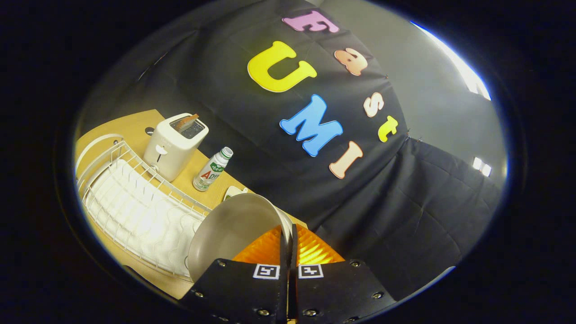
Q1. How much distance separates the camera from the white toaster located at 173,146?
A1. Maybe 263 millimetres.

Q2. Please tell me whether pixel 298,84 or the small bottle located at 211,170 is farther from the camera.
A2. pixel 298,84

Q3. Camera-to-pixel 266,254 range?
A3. It's about 86 millimetres away.

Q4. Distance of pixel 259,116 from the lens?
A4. Somewhere near 706 millimetres.

